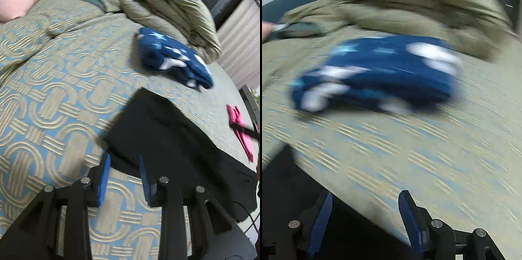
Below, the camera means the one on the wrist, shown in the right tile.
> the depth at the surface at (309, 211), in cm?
approx. 7.6 centimetres
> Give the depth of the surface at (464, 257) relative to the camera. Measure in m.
approx. 0.056 metres
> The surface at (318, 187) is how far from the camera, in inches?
approx. 6.3 inches
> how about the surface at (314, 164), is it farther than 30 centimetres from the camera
no
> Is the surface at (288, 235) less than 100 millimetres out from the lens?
yes
